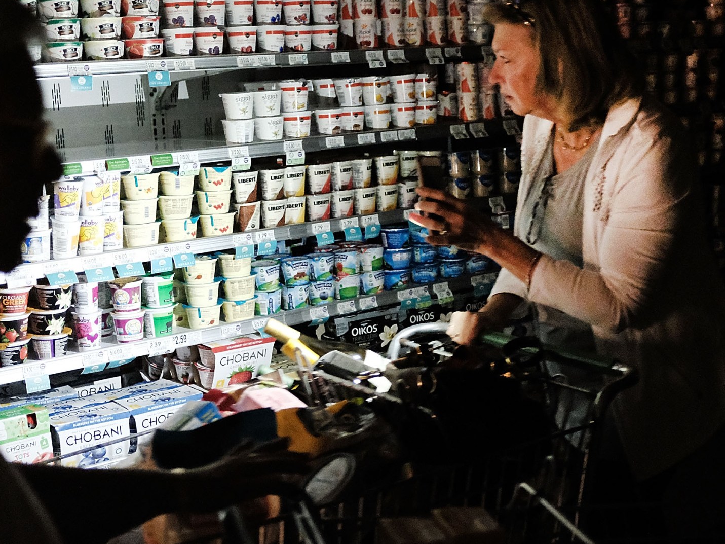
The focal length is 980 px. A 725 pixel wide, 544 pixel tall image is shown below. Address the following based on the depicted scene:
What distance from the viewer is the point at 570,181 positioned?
2487mm

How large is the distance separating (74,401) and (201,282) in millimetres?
626

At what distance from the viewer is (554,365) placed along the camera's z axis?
7.46 feet

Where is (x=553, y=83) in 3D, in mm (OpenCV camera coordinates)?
(467, -459, 2373)

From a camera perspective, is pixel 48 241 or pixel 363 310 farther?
pixel 363 310

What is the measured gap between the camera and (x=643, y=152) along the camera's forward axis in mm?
2180

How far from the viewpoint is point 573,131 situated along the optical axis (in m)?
2.45

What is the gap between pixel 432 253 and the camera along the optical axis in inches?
150

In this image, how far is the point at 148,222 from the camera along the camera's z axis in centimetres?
314

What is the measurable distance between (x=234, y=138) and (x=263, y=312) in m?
0.62

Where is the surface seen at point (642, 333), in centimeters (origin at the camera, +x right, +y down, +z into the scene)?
(67, 15, 230)

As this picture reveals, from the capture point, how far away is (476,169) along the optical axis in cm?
384

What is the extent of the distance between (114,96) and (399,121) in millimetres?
1060

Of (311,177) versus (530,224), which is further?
(311,177)

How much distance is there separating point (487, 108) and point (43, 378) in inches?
75.7

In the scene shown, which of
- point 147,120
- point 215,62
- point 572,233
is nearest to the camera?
point 572,233

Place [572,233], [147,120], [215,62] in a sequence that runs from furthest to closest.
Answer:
[147,120], [215,62], [572,233]

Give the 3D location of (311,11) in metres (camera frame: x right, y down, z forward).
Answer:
(-0.18, -0.91, 3.44)

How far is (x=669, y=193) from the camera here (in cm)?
215

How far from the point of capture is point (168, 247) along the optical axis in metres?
3.16

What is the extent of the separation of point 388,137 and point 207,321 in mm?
922

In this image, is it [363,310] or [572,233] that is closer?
[572,233]

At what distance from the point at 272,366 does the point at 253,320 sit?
277 millimetres
